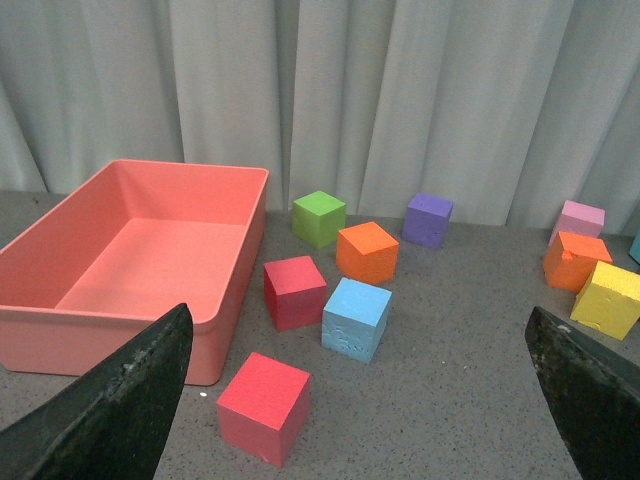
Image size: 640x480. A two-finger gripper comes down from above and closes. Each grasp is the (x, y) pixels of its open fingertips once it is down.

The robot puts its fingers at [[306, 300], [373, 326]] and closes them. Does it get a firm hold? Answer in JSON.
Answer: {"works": false, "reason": "finger_hits_object"}

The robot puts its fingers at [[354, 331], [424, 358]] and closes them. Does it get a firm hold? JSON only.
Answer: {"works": false, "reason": "finger_hits_object"}

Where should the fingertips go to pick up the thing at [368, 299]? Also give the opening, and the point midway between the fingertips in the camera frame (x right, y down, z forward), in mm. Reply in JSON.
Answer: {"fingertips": [[320, 310], [390, 336]], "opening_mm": 86, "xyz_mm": [39, 87, 450]}

